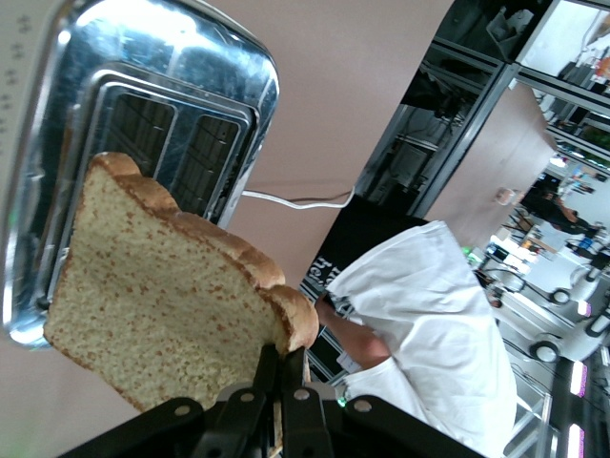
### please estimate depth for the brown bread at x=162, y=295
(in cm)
16.6

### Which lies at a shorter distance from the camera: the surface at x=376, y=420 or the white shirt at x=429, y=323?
surface at x=376, y=420

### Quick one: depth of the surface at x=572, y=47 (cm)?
146.2

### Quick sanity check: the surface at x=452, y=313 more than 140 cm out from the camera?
No

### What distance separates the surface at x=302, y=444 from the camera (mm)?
87

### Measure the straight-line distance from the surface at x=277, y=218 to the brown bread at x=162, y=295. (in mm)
518

